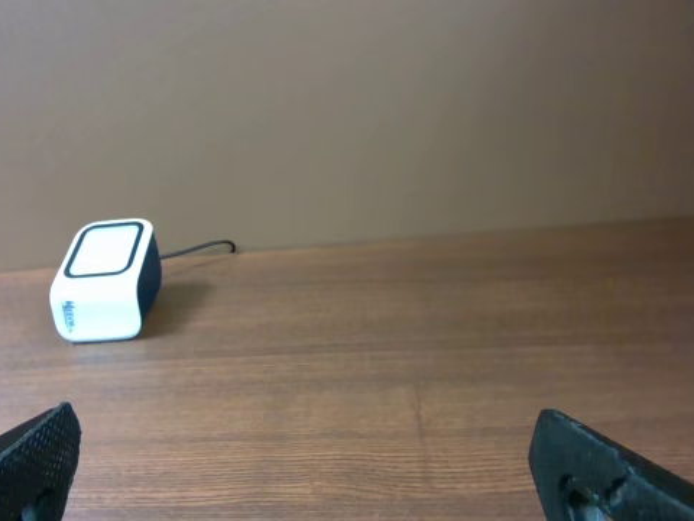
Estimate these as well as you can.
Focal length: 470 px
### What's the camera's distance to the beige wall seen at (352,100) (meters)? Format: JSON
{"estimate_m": 0.557}

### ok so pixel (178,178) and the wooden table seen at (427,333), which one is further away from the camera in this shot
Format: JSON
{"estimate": "pixel (178,178)"}

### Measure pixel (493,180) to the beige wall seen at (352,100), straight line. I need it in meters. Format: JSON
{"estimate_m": 0.209}

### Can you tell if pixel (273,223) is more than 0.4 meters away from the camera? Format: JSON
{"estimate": true}

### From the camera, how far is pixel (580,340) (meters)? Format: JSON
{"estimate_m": 0.424}

